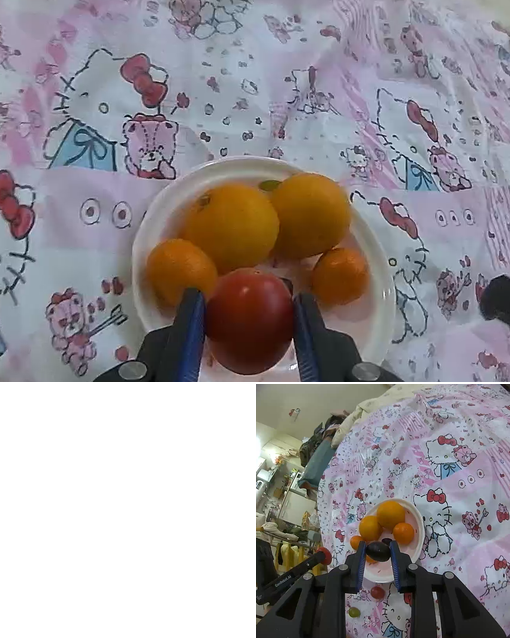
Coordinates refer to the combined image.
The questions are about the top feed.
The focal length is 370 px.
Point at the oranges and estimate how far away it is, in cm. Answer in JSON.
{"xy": [233, 228], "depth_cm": 22.5}
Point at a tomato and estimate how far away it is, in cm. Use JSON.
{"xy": [248, 323], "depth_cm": 11.2}
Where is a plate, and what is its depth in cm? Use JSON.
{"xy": [377, 334], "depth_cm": 25.7}
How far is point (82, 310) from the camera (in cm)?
20.4
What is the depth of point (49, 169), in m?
0.23
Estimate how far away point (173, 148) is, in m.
0.28
